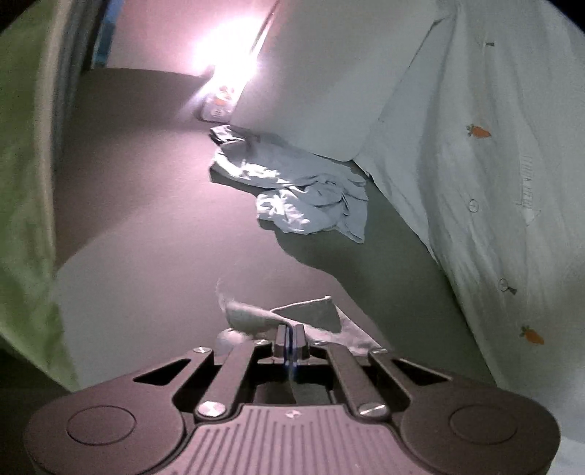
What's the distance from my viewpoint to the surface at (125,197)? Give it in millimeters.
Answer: 316
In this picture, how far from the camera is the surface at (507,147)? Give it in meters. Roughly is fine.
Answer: 0.44
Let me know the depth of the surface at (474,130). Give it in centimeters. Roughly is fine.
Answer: 50
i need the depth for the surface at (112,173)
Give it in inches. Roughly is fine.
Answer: 13
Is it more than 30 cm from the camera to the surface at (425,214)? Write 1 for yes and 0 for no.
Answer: 1
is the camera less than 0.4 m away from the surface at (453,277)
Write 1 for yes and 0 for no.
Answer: 0
